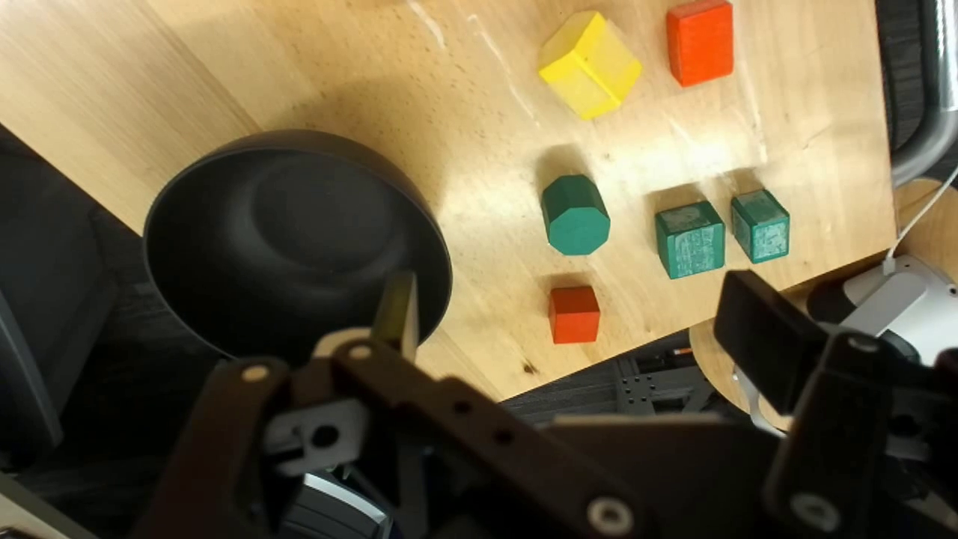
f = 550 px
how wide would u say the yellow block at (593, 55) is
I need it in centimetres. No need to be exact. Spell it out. Five centimetres.
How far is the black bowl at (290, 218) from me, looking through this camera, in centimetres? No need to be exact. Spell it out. Thirty-six centimetres.
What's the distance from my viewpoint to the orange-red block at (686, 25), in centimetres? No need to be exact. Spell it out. Thirty centimetres.
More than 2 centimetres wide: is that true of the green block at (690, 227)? Yes.
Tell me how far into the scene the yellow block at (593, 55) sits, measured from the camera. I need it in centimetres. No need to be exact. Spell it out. Thirty centimetres.
